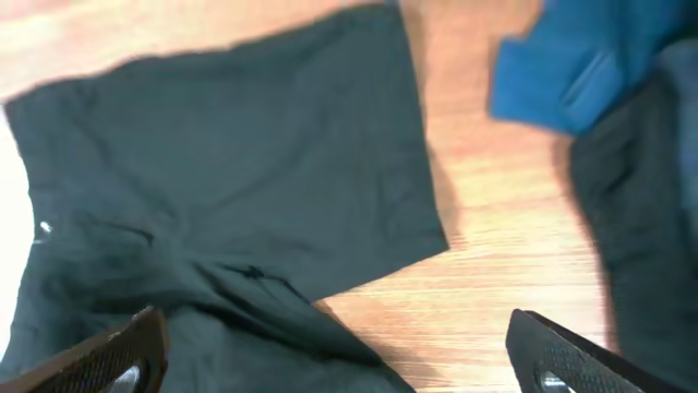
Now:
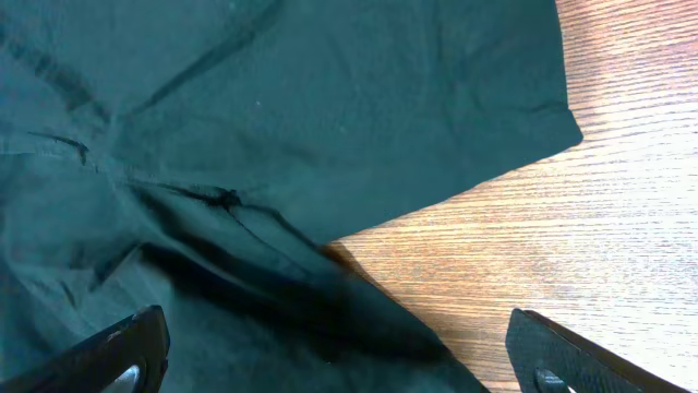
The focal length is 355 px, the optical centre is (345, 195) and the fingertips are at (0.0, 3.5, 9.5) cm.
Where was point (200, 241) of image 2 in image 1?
[235, 297]
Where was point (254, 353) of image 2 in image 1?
[275, 361]
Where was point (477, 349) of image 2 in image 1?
[406, 368]
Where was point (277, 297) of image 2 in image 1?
[284, 332]
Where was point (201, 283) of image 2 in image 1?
[238, 322]
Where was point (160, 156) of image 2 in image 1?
[212, 244]
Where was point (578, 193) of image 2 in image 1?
[455, 274]
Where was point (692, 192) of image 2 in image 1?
[516, 274]
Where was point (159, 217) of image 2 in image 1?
[209, 282]
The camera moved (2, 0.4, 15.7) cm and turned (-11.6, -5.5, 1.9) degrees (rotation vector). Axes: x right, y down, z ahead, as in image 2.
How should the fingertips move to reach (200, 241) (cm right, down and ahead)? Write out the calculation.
In image 1: (235, 297)
Lens distortion: small
With the camera's turn undone = (235, 297) rotated by (11.6, 5.5, -1.9) degrees = (277, 224)
Shift in x = 277 - 200 = 77 px
Pixels from centre = 277 - 345 = -68 px
Depth = (focal length · move right - pixels from centre · move ahead) / shift = (355 · 2 - (-68) · 15.7) / 77 = (710 - (-1067.6)) / 77 = 1777.6 / 77 = 23.1 cm
Right of the camera = (x - centre x) · depth / focal length = (200 - 345) · 23.1 / 355 = -9.4 cm
Down from the camera = (y - centre y) · depth / focal length = (241 - 195) · 23.1 / 355 = 3.0 cm
Offset = (right, down, depth) - fingertips = (-9.4, 3.0, 23.1) - (0.0, 3.5, 9.5) = (-9.4, -0.5, 13.6) cm
Would closing now pinch that exact spot? no
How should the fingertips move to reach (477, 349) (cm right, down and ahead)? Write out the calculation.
In image 1: (406, 368)
Lens distortion: small
With the camera's turn undone = (406, 368) rotated by (11.6, 5.5, -1.9) degrees = (440, 286)
Shift in y = 286 - 349 = -63 px
Pixels from centre = 286 - 195 = 91 px
Depth = (focal length · move down - pixels from centre · move ahead) / shift = (355 · 0.4 - 91 · 15.7) / (-63) = (142 - 1428.7) / (-63) = -1286.7 / (-63) = 20.4 cm
Right of the camera = (x - centre x) · depth / focal length = (477 - 345) · 20.4 / 355 = 7.6 cm
Down from the camera = (y - centre y) · depth / focal length = (349 - 195) · 20.4 / 355 = 8.8 cm
Offset = (right, down, depth) - fingertips = (7.6, 8.8, 20.4) - (0.0, 3.5, 9.5) = (7.6, 5.3, 10.9) cm
Would closing now pinch that exact spot? no
